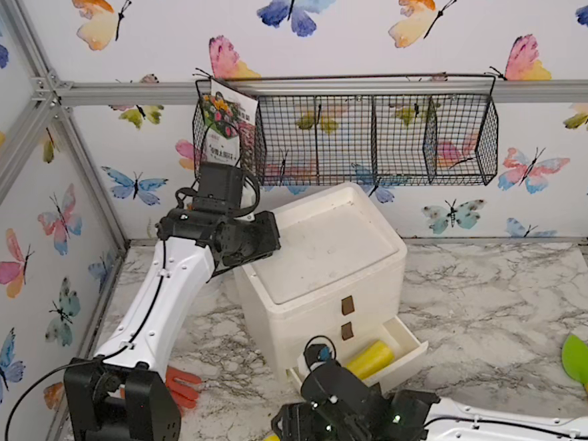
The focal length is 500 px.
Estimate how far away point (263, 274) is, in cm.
84.5
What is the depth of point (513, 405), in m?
0.962
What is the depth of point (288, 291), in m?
0.821
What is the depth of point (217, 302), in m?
1.123
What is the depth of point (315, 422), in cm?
69.4
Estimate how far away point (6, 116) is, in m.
0.886
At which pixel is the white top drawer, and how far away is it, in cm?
(346, 302), 85.5 cm
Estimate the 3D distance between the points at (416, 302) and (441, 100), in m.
0.423
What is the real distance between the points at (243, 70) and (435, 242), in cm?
60.4
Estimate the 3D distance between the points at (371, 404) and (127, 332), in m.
0.294
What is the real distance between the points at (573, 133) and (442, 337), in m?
0.505
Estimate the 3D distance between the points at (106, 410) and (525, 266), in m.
0.970
